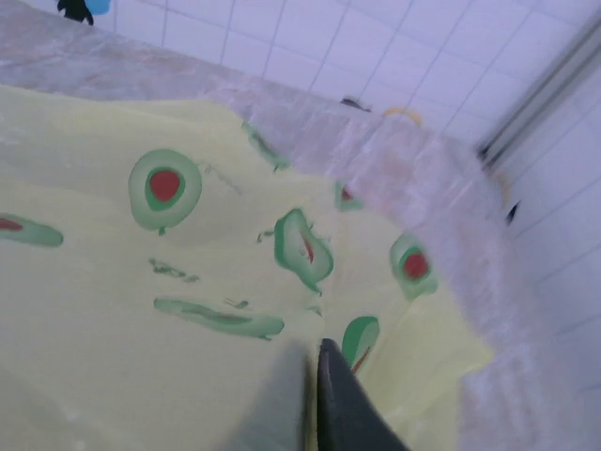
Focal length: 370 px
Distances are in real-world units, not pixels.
1. Could you work out the distance between point (550, 132) and point (177, 99)? Answer in a sentence.
It's about 50.8 cm.
2. Point (81, 70) is how far from the camera? Answer in a sentence.
It's 39.4 cm away.
3. Need the closer of point (468, 287) and point (550, 132) to the camera. Answer in a sentence.
The nearer one is point (468, 287).
4. Compute the depth of point (315, 103) in camera coordinates. Answer in a sentence.
The camera is 50.1 cm from point (315, 103).
5. what's the real distance point (81, 70) to point (468, 287)
Answer in a sentence.
They're about 47.4 cm apart.
6. What distance separates point (177, 99) from the camera? Answer in a sentence.
The camera is 41.6 cm from point (177, 99).
